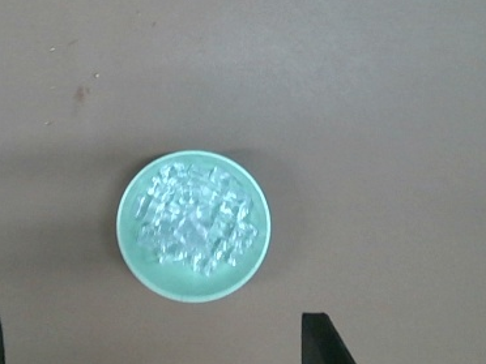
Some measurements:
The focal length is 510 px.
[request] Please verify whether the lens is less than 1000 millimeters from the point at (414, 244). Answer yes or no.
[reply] Yes.
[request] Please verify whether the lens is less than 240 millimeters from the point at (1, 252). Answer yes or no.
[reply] No.
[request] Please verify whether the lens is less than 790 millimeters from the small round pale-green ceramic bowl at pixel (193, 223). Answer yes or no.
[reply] Yes.
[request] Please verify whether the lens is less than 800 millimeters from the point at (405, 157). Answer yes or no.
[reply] Yes.
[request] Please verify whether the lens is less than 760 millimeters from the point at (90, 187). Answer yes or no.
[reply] Yes.
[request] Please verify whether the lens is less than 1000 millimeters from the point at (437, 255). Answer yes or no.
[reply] Yes.
